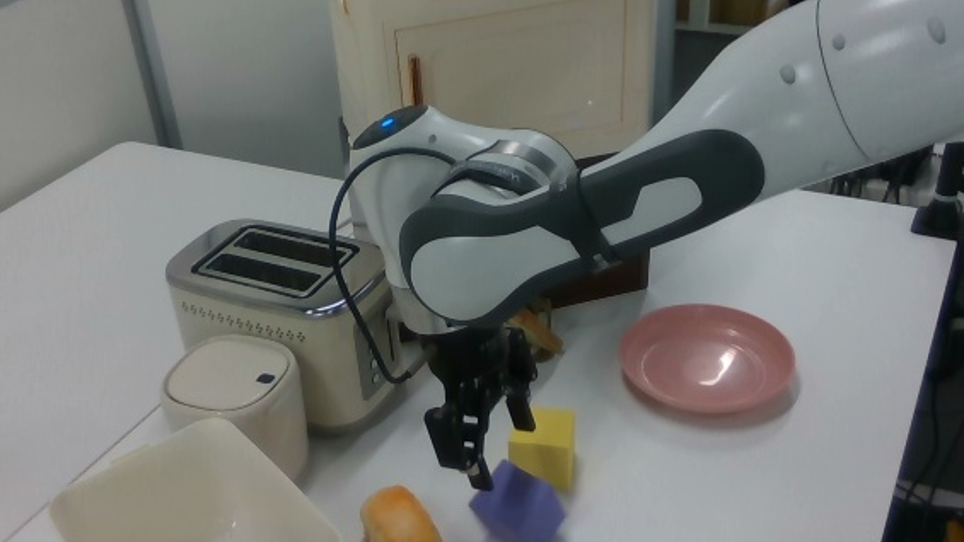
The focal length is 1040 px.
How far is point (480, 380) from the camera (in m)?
0.911
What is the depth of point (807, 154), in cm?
62.1
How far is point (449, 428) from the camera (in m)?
0.875
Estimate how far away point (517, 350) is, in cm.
95.7
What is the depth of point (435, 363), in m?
0.888
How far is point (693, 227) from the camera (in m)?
0.643
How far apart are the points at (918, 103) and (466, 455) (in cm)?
46.8
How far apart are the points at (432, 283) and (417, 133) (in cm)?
13.5
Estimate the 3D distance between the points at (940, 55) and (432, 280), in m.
0.333
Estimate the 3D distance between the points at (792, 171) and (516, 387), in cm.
38.5
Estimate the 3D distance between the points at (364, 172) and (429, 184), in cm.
5.1
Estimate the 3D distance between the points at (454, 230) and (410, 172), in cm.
11.1
